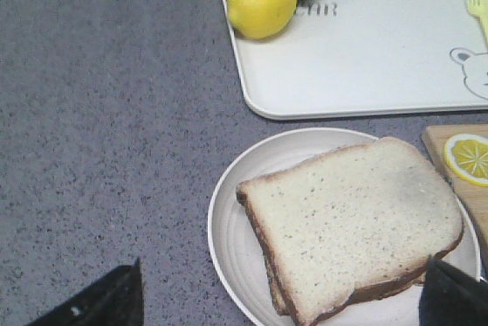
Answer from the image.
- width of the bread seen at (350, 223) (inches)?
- Around 5.6 inches.
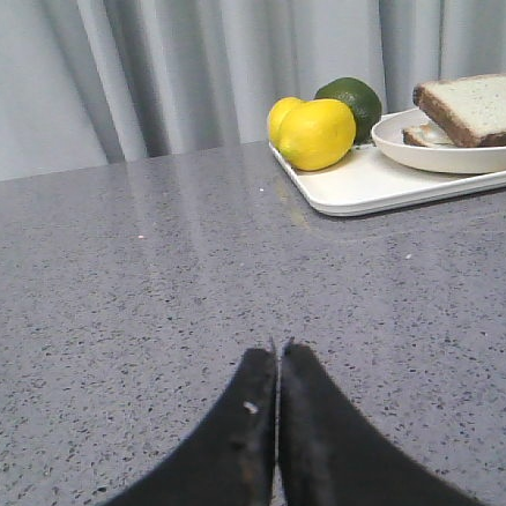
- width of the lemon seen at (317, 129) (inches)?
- Around 2.8 inches.
